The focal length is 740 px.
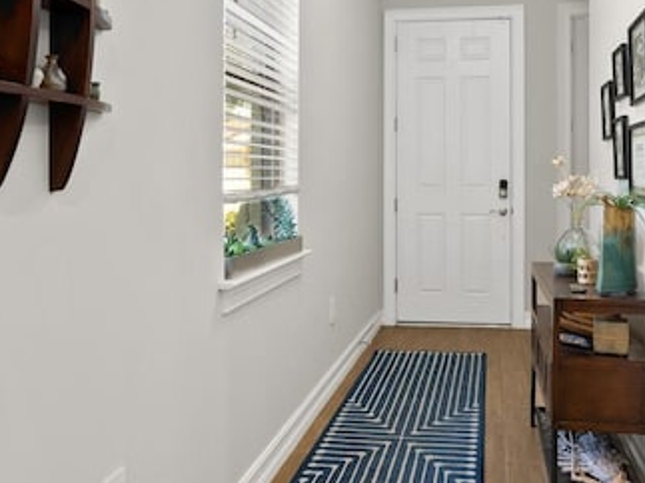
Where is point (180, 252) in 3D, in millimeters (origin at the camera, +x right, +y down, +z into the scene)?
(-367, 22, 1999)

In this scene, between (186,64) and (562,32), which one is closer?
(186,64)

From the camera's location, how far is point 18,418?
139cm

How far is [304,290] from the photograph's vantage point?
10.7ft

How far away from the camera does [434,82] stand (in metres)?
5.31

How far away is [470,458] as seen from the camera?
2.95 meters

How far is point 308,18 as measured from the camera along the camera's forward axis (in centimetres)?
326

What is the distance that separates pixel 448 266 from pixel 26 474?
14.1 ft

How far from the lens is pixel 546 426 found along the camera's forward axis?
127 inches

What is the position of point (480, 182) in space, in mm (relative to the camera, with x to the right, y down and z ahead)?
(1160, -433, 5323)

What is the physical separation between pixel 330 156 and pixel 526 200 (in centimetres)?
206

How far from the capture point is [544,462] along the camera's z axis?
9.51 ft

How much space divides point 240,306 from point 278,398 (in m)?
0.61

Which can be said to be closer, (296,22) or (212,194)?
(212,194)

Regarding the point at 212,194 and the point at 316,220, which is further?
the point at 316,220

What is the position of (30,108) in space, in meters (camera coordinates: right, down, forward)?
(-0.52, -0.24, 1.36)

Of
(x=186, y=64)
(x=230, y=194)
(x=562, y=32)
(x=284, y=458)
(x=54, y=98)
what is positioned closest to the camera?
(x=54, y=98)

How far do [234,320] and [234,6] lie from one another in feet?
3.30

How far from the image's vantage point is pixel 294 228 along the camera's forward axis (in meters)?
3.11

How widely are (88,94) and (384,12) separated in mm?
4252

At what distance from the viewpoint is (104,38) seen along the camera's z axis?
1579mm

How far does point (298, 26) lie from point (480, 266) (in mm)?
2890

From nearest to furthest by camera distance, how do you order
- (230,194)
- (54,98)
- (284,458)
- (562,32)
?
(54,98), (230,194), (284,458), (562,32)
